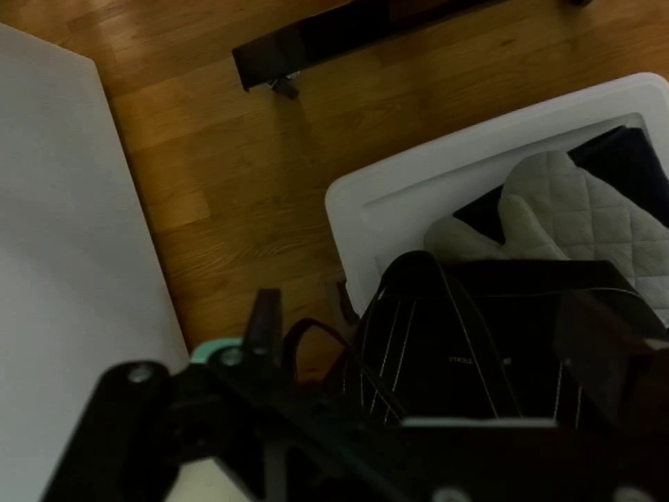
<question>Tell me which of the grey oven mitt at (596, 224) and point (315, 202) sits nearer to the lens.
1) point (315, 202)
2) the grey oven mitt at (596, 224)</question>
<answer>2)</answer>
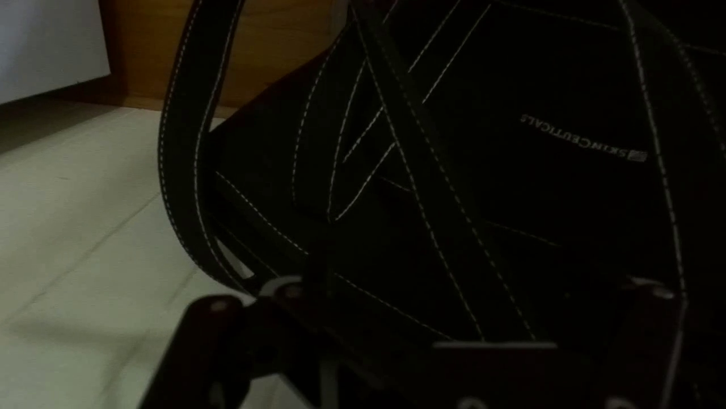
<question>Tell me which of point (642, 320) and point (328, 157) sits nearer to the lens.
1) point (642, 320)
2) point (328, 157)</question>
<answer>1)</answer>
